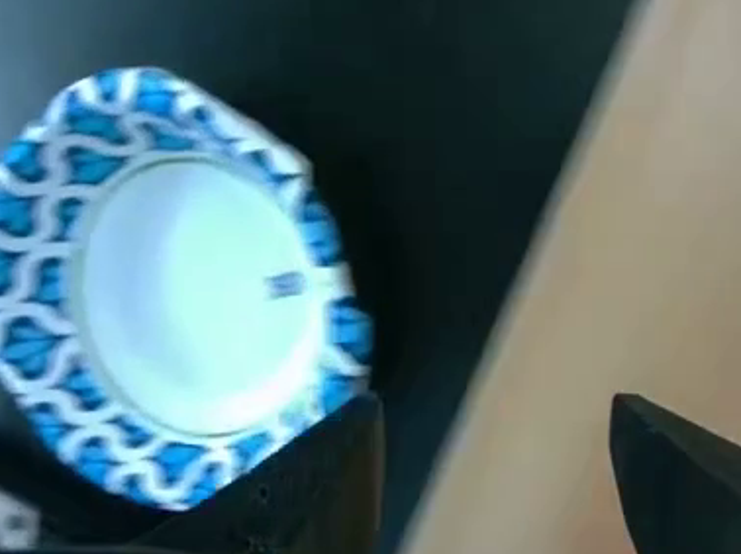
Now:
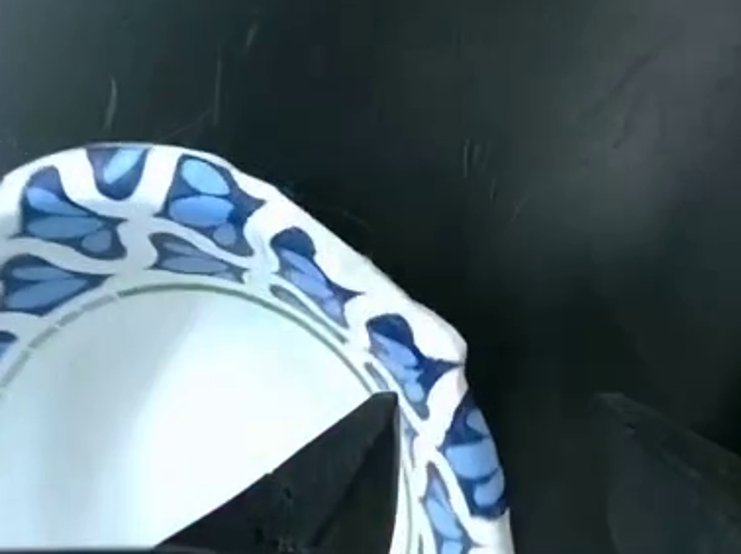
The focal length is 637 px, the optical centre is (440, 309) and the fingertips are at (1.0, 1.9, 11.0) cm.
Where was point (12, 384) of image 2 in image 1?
[92, 232]
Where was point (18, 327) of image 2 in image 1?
[85, 194]
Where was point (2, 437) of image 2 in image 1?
[92, 266]
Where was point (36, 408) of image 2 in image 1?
[109, 248]
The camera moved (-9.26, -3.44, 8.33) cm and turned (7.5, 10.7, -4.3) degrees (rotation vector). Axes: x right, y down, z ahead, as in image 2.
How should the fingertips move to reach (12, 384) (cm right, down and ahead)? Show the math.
Match in image 1: (92, 232)
Lens distortion: small
Without the rotation = (92, 232) rotated by (-7.5, -10.7, 4.3) degrees = (-72, 278)
Shift in y = 278 − 384 = -106 px
Pixels from centre = 278 − 309 = -31 px
Depth = (focal length × move down − pixels from centre × move ahead) ÷ shift = (637 × (-3.44) − (-31) × 8.33) ÷ (-106) = (-2191.28 − (-258.23)) ÷ (-106) = -1933.05 ÷ (-106) = 18.2 cm
Right of the camera ≈ -12.4 cm
Down from the camera ≈ 2.2 cm
Offset = (right, down, depth) − fingertips = (-12.4, 2.2, 18.2) − (1.0, 1.9, 11.0) = (-13.4, 0.3, 7.2) cm
Would closing now pinch that exact spot? no
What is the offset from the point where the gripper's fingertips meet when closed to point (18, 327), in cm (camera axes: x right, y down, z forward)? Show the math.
Match in image 1: (85, 194)
Lens distortion: small
Without the rotation = (85, 194) rotated by (-7.5, -10.7, 4.3) degrees = (-74, 235)
Shift in x = -74 − 18 = -92 px
Pixels from centre = -74 − 440 = -514 px
Depth = (focal length × move right − pixels from centre × move ahead) ÷ shift = (637 × (-9.26) − (-514) × 8.33) ÷ (-92) = (-5898.62 − (-4281.62)) ÷ (-92) = -1617 ÷ (-92) = 17.6 cm
Right of the camera = (x − centre x) × depth ÷ focal length = (18 − 440) × 17.6 ÷ 637 = -11.7 cm
Down from the camera = (y − centre y) × depth ÷ focal length = (327 − 309) × 17.6 ÷ 637 = 0.5 cm
Offset = (right, down, depth) − fingertips = (-11.7, 0.5, 17.6) − (1.0, 1.9, 11.0) = (-12.7, -1.4, 6.6) cm
Would closing now pinch that exact spot? no
